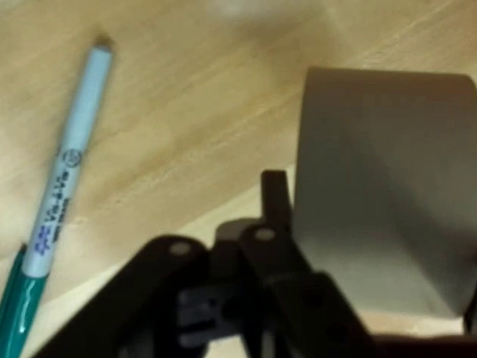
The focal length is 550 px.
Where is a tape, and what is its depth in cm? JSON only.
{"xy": [390, 222], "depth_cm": 12.6}
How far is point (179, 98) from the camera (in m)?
0.21
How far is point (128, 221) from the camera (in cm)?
22.7
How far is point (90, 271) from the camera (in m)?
0.23
